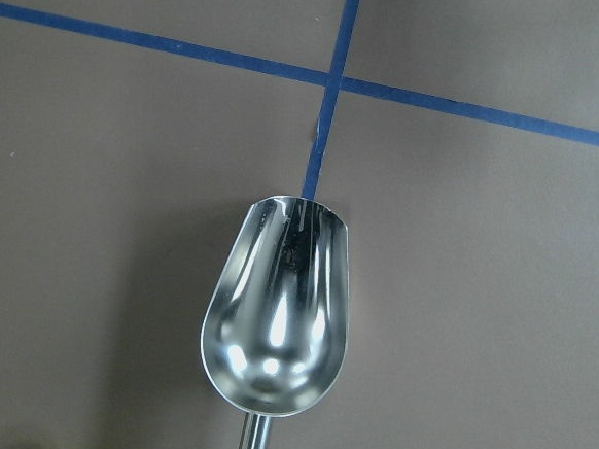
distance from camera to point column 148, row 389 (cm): 36.2
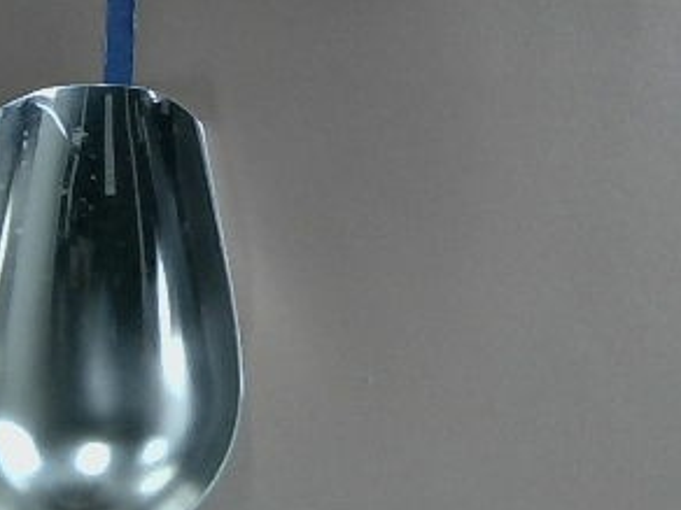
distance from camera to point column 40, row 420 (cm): 33.6
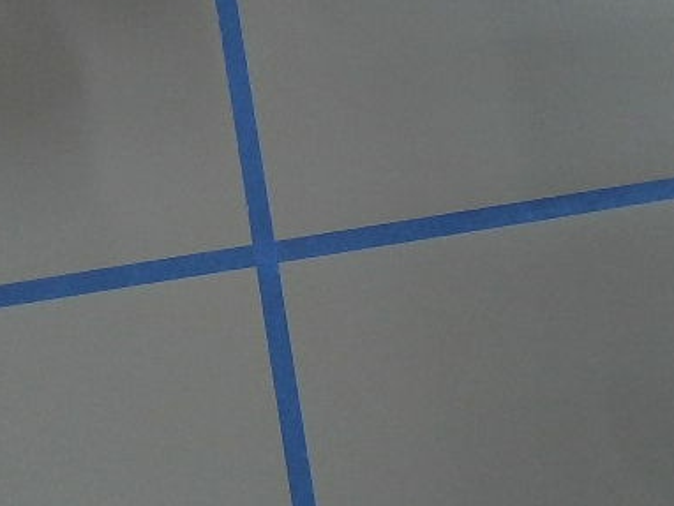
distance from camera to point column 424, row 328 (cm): 36.7
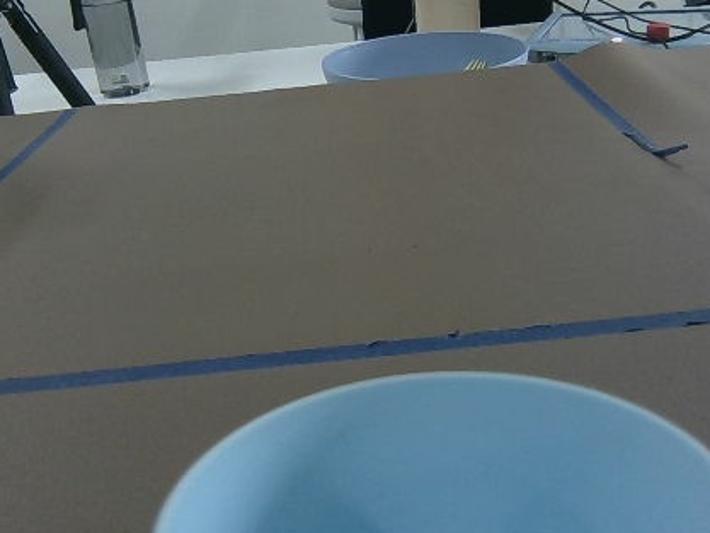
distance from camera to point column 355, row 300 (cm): 33.5
